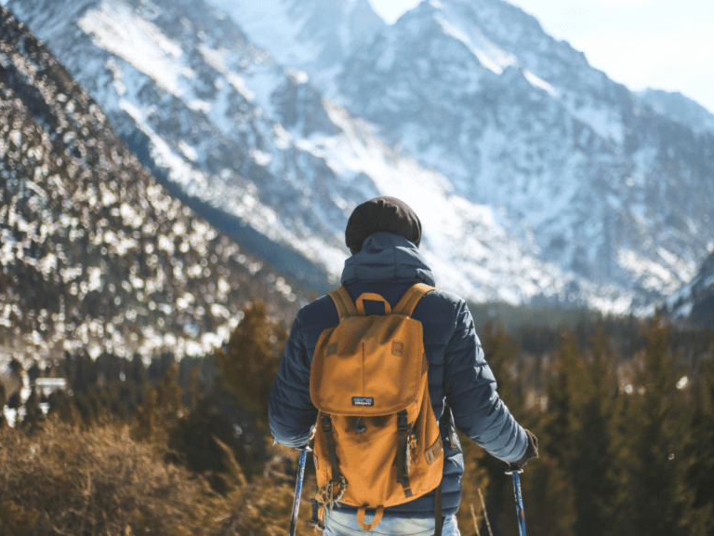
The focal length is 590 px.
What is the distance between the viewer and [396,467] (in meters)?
2.74

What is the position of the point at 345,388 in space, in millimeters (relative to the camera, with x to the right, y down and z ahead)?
(-53, 567, 2757)

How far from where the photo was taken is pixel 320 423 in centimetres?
288

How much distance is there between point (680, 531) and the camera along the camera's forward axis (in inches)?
738

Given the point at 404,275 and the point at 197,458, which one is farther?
the point at 197,458

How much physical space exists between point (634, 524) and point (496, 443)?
20204 millimetres

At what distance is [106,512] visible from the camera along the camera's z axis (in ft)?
23.5

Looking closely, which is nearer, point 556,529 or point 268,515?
point 268,515

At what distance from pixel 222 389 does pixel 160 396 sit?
6.66 metres

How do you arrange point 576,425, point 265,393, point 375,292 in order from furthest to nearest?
point 265,393
point 576,425
point 375,292

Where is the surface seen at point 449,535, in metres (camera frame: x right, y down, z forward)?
(0.49, 1.40, 3.05)

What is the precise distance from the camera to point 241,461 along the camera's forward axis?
2654cm

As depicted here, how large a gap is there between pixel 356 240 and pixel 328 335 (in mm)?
597

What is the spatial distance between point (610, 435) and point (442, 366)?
2289 cm

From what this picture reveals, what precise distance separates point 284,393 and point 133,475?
17.3 feet

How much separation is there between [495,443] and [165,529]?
547cm

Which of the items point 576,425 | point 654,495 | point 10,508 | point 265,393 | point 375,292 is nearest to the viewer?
point 375,292

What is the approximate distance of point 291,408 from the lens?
10.6ft

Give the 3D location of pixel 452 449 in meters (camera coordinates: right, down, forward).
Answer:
(0.50, 0.96, 3.06)

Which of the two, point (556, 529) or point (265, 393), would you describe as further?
point (265, 393)

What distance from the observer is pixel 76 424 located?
8572 millimetres

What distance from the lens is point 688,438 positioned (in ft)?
64.4

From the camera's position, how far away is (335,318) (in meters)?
3.00
